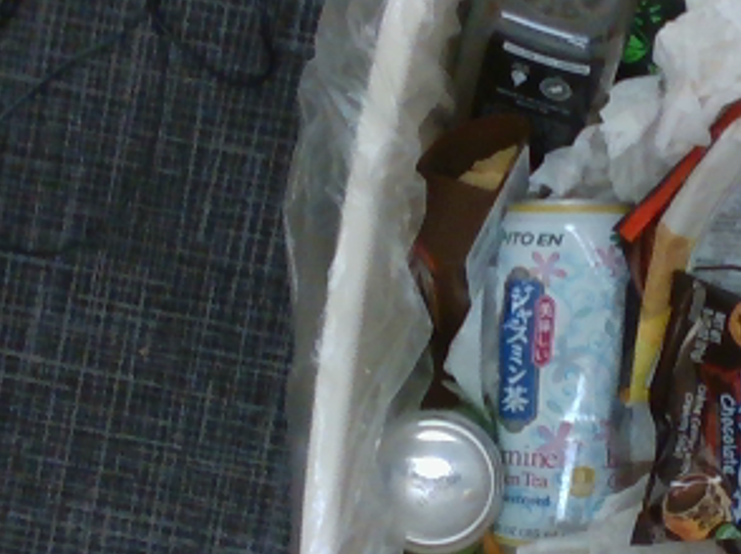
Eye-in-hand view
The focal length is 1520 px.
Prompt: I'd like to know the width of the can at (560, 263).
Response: 5.0 centimetres

